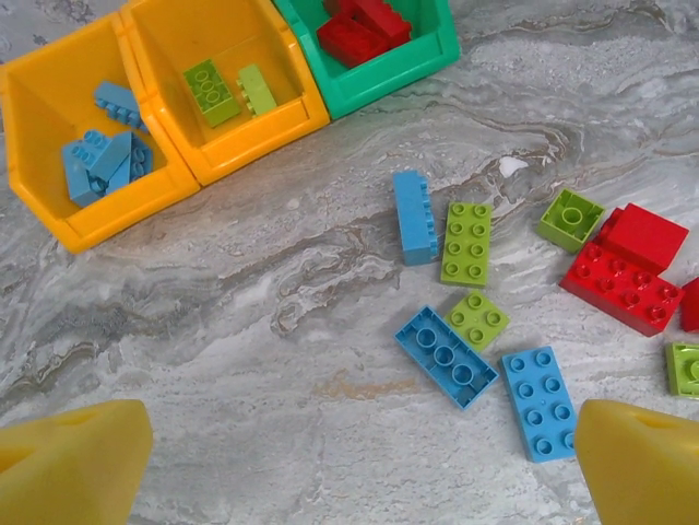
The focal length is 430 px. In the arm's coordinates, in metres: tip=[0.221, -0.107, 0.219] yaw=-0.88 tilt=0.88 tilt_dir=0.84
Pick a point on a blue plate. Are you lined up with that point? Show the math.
Blue plate: pixel (448, 356)
Spot straight below the gripper: (417, 444)
Error right in the image ≈ 0.023 m
Error up in the image ≈ 0.053 m
Image right, in the arm's axes = (cos(yaw), sin(yaw)) = (cos(-0.88), sin(-0.88)) = (0.637, -0.771)
Image up, in the arm's axes = (-sin(yaw), cos(yaw)) = (0.771, 0.637)
Move = error right × image right + error up × image up = 0.023 × (0.637, -0.771) + 0.053 × (0.771, 0.637) = (0.056, 0.016) m
New position = tip + move = (0.221, -0.107) + (0.056, 0.016) = (0.277, -0.091) m
Length of the move = √(0.056² + 0.016²) = 0.058 m
Lined up (within 0.02 m)? 0.058 ≥ 0.02, so no
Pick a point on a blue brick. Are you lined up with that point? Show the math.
Blue brick: pixel (538, 401)
Spot straight below the gripper: (417, 444)
Error right in the image ≈ 0.075 m
Error up in the image ≈ 0.023 m
Image right, in the arm's axes = (cos(yaw), sin(yaw)) = (cos(-0.88), sin(-0.88)) = (0.637, -0.771)
Image up, in the arm's axes = (-sin(yaw), cos(yaw)) = (0.771, 0.637)
Move = error right × image right + error up × image up = 0.075 × (0.637, -0.771) + 0.023 × (0.771, 0.637) = (0.066, -0.043) m
New position = tip + move = (0.221, -0.107) + (0.066, -0.043) = (0.287, -0.150) m
Length of the move = √(0.066² + (-0.043)²) = 0.079 m
Lined up (within 0.02 m)? 0.079 ≥ 0.02, so no
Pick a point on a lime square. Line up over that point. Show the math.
Lime square: pixel (477, 318)
Spot straight below the gripper: (417, 444)
Error right in the image ≈ 0.045 m
Error up in the image ≈ 0.076 m
Image right, in the arm's axes = (cos(yaw), sin(yaw)) = (cos(-0.88), sin(-0.88)) = (0.637, -0.771)
Image up, in the arm's axes = (-sin(yaw), cos(yaw)) = (0.771, 0.637)
Move = error right × image right + error up × image up = 0.045 × (0.637, -0.771) + 0.076 × (0.771, 0.637) = (0.087, 0.014) m
New position = tip + move = (0.221, -0.107) + (0.087, 0.014) = (0.308, -0.093) m
Length of the move = √(0.087² + 0.014²) = 0.088 m
Lined up before the move (within 0.02 m)? 0.088 ≥ 0.02, so no
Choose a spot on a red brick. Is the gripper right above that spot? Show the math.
Red brick: pixel (625, 282)
Spot straight below the gripper: (417, 444)
Error right in the image ≈ 0.139 m
Error up in the image ≈ 0.095 m
Image right, in the arm's axes = (cos(yaw), sin(yaw)) = (cos(-0.88), sin(-0.88)) = (0.637, -0.771)
Image up, in the arm's axes = (-sin(yaw), cos(yaw)) = (0.771, 0.637)
Move = error right × image right + error up × image up = 0.139 × (0.637, -0.771) + 0.095 × (0.771, 0.637) = (0.162, -0.047) m
New position = tip + move = (0.221, -0.107) + (0.162, -0.047) = (0.383, -0.154) m
Length of the move = √(0.162² + (-0.047)²) = 0.169 m
Lined up (within 0.02 m)? 0.169 ≥ 0.02, so no
